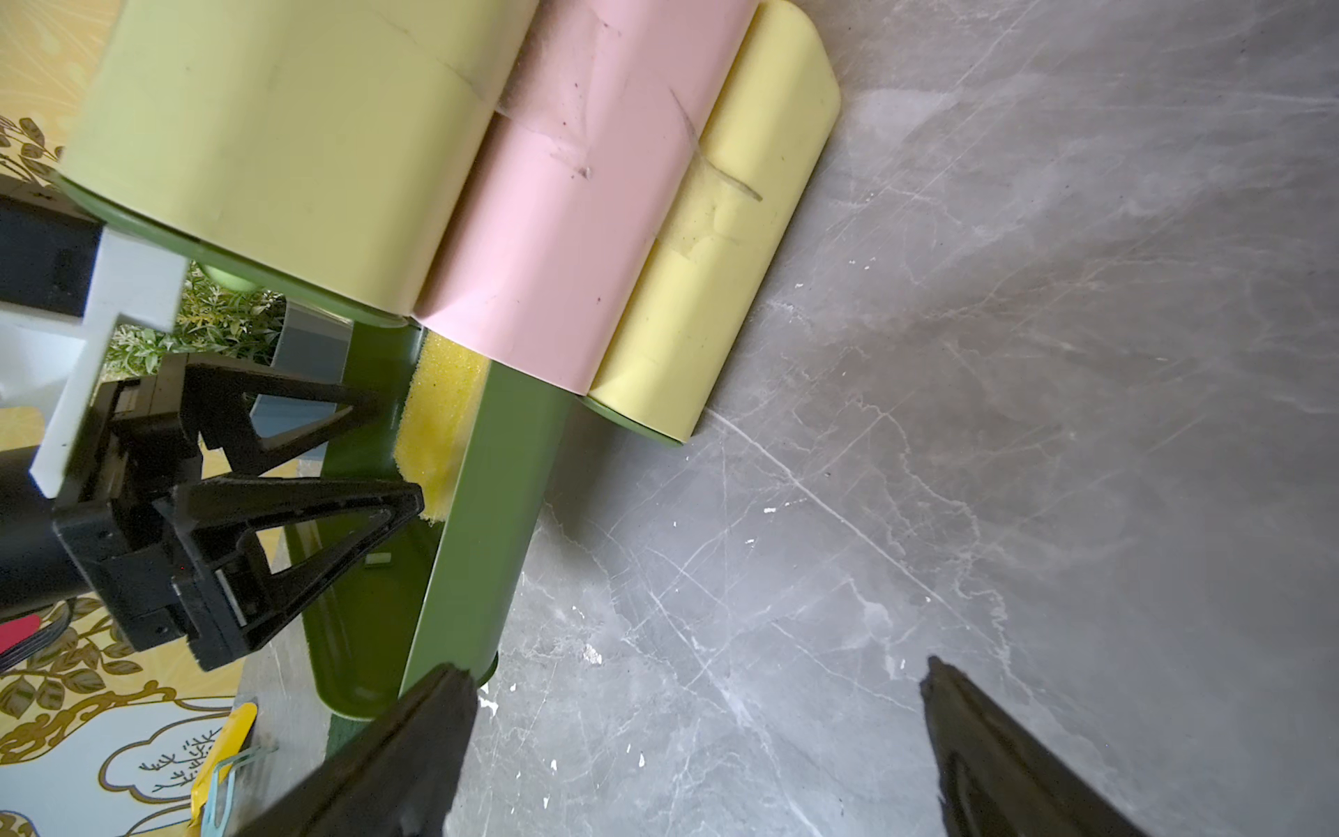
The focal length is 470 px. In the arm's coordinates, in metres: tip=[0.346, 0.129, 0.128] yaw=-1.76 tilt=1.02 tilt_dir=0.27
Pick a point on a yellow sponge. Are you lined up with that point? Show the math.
Yellow sponge: pixel (434, 423)
Spot straight below the gripper: (867, 665)
Gap right in the picture ≈ -0.189 m
Gap up in the picture ≈ 0.108 m
Picture right, in the arm's axes = (cos(yaw), sin(yaw)) = (cos(-1.76), sin(-1.76)) = (-0.188, -0.982)
Picture up, in the arm's axes = (-sin(yaw), cos(yaw)) = (0.982, -0.188)
Move = gap right × picture right + gap up × picture up = -0.189 × (-0.188, -0.982) + 0.108 × (0.982, -0.188) = (0.142, 0.165) m
New position = tip + move = (0.346, 0.129) + (0.142, 0.165) = (0.488, 0.294) m
Length of the move = √(0.142² + 0.165²) = 0.218 m
Lined up (within 0.02 m)? 0.218 ≥ 0.02, so no
